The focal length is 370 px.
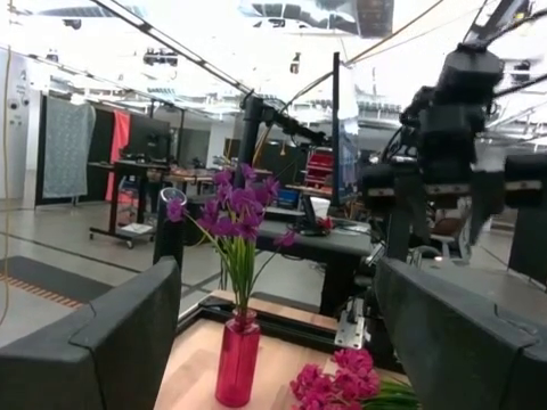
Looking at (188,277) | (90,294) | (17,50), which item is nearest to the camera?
(90,294)

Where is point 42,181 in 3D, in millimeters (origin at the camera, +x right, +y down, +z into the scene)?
(-3304, -334, 5030)

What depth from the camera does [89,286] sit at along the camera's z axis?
9.286 ft

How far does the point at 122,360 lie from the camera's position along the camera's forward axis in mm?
65

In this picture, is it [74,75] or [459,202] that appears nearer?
[459,202]

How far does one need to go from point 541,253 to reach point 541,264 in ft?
0.451

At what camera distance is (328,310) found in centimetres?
104.2

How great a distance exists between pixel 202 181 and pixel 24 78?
3.033 m

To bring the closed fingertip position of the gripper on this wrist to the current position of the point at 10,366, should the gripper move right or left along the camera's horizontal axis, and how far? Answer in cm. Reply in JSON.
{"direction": "left", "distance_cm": 3.1}

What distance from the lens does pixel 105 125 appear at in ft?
18.100

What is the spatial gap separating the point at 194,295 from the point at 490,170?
9.565 ft

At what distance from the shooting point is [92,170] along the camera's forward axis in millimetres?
5610

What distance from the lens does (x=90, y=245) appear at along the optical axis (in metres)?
3.888

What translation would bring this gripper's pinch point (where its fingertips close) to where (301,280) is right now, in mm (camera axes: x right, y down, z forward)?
(264, 728, 3555)

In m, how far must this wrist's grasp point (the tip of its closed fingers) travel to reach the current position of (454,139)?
0.347

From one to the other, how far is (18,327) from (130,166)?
2.138m

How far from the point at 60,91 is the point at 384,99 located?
454.0cm

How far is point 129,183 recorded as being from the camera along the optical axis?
14.265ft

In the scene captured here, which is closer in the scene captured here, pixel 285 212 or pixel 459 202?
pixel 459 202

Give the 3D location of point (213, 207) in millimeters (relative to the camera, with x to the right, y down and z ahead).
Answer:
(-76, 4, 461)

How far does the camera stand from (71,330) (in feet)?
0.201

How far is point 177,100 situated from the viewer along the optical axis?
538.7cm

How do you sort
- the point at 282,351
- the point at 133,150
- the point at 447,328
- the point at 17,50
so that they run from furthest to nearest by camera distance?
1. the point at 17,50
2. the point at 133,150
3. the point at 282,351
4. the point at 447,328

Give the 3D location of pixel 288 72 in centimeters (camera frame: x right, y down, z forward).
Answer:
(19.7, -180.5, 506.4)

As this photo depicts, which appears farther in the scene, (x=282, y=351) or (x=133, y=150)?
(x=133, y=150)

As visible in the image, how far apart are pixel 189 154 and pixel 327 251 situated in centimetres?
467.3

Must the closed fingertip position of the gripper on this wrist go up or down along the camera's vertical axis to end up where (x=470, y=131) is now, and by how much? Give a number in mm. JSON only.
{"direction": "up", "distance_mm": 93}
